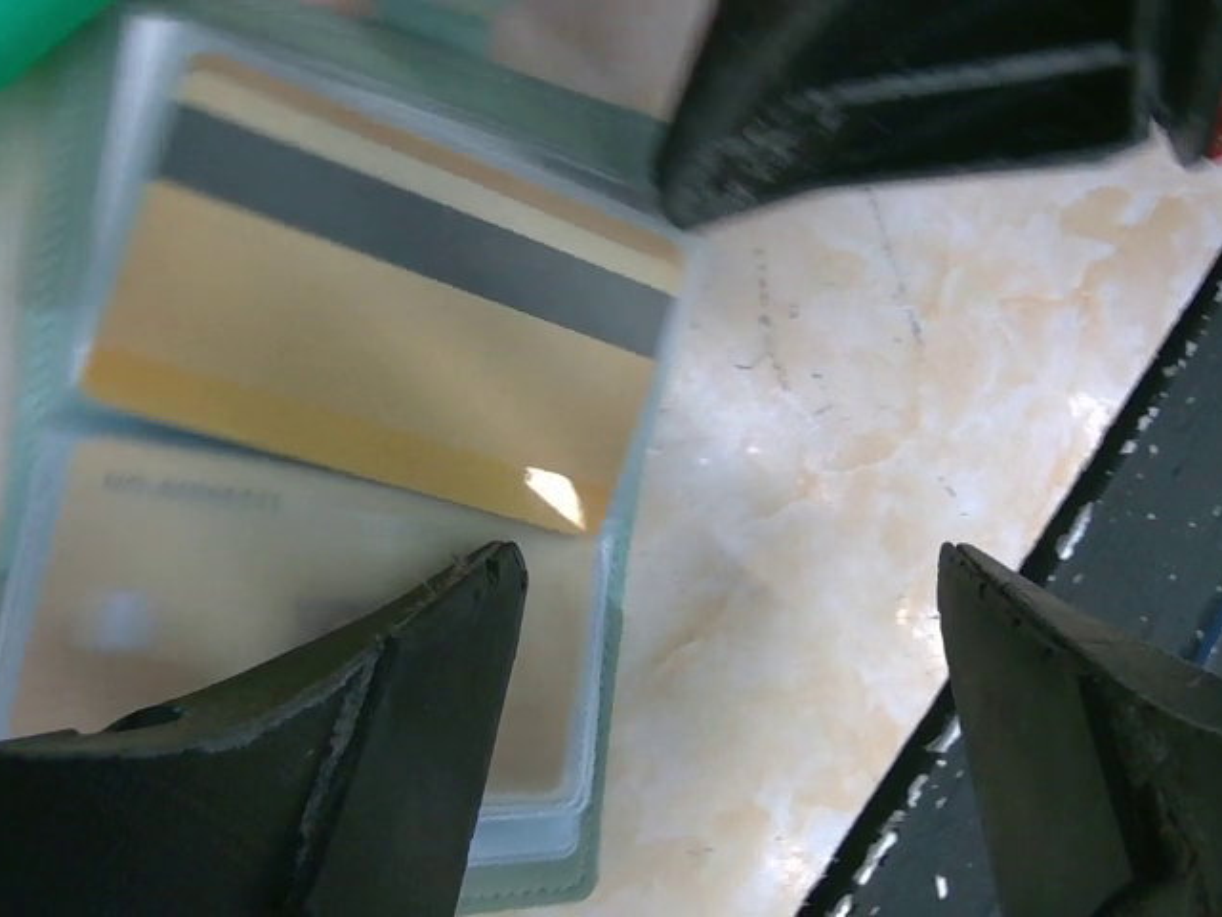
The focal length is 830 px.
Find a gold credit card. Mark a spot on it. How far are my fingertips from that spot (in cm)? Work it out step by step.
Where the fingertips would meet: at (725, 566), depth ≈ 14.9 cm
Gold credit card: at (388, 316), depth ≈ 14.0 cm
Forward = object depth − fingertip depth = 14.0 − 14.9 = -0.9 cm
Right of the fingertips ≈ -5.8 cm
Down from the fingertips ≈ -4.4 cm
Straight-line distance = √(forward² + right² + down²) = √((-0.9)² + (-5.8)² + (-4.4)²) = 7.3 cm
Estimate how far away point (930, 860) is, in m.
0.204
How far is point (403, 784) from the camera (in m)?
0.096
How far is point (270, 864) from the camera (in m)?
0.069
